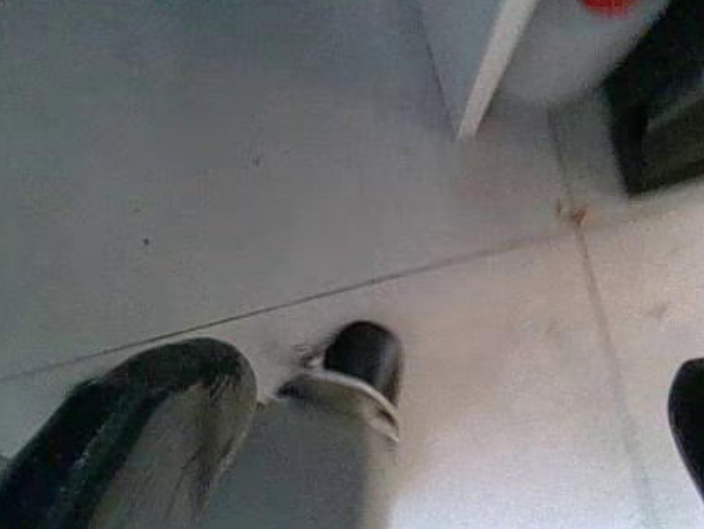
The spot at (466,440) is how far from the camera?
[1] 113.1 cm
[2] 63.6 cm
2
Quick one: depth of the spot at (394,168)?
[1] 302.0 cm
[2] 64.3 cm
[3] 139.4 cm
2
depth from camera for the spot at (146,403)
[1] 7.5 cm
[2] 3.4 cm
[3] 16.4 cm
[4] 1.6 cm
1
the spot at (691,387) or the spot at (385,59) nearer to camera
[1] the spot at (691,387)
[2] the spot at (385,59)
1
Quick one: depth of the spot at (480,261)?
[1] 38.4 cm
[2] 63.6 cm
2
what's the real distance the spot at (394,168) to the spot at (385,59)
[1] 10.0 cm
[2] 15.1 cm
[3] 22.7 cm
1
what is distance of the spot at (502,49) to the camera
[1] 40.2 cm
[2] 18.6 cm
1
